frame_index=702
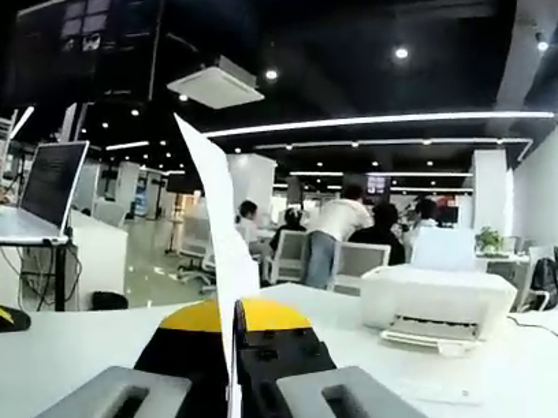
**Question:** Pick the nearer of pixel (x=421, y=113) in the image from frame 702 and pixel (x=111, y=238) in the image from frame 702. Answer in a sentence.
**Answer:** It looks like pixel (x=111, y=238) in the image from frame 702 is nearer.

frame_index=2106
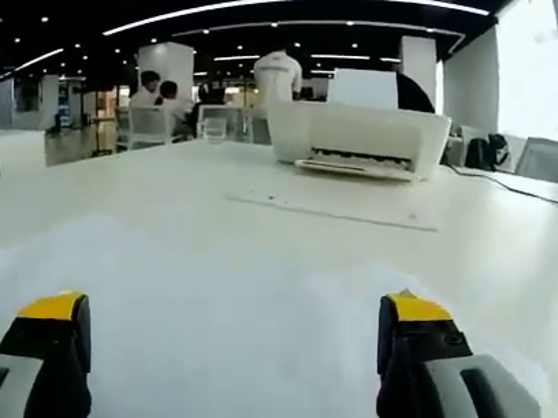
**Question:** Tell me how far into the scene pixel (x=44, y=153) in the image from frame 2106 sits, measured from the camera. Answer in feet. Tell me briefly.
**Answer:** About 4.8 ft.

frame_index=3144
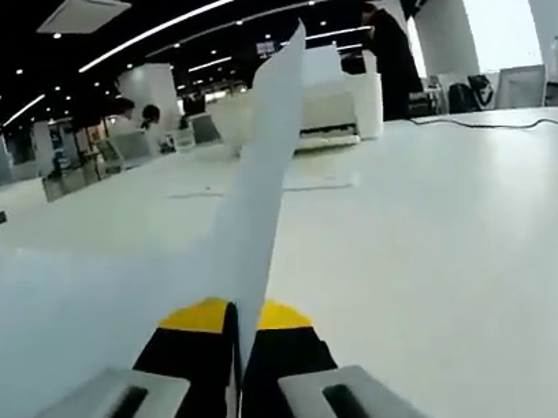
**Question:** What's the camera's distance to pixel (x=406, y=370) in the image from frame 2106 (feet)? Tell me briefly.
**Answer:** Maybe 0.2 ft.

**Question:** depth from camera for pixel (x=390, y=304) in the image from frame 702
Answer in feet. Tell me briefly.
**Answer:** Estimated at 2.3 ft.

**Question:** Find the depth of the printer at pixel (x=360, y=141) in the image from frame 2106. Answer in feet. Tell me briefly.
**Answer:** 2.1 ft.

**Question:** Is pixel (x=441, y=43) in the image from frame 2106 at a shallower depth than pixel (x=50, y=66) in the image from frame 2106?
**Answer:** No.

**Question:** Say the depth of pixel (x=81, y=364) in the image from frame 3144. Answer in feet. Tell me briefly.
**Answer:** Estimated at 0.4 ft.

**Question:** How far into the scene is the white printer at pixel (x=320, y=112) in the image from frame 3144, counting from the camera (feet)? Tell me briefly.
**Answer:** Maybe 2.1 ft.

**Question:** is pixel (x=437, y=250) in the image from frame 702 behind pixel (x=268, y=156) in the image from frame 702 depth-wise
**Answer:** No.

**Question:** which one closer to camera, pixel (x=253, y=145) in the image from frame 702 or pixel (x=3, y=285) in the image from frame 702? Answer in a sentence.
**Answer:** The nearer one is pixel (x=3, y=285) in the image from frame 702.

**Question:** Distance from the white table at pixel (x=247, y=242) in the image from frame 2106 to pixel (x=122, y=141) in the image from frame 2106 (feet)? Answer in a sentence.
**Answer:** They're about 10.6 ft apart.

